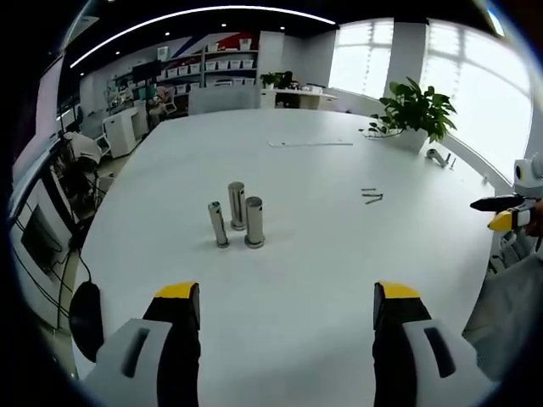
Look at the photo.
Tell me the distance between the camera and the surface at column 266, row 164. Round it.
0.39 m.
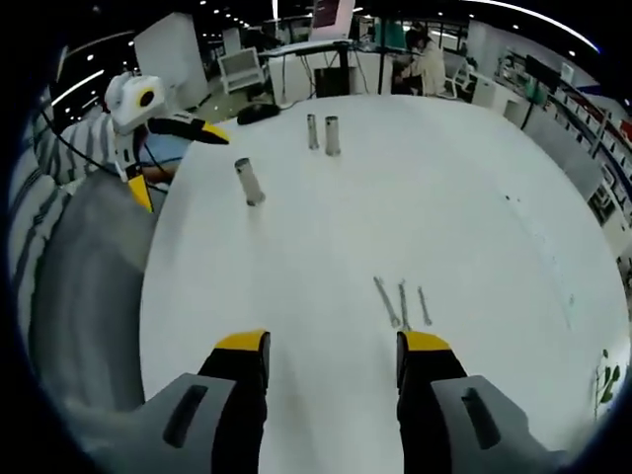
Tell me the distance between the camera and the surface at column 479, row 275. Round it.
0.19 m.
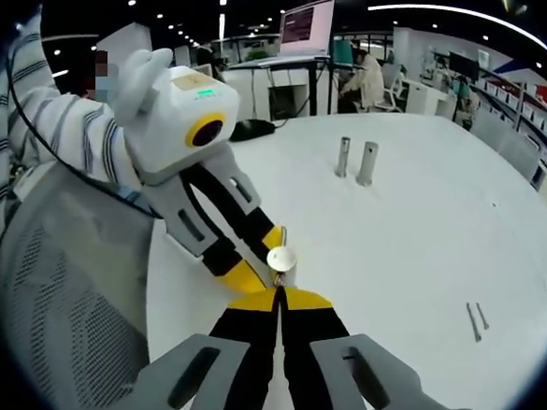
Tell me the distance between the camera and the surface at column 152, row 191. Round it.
0.12 m.
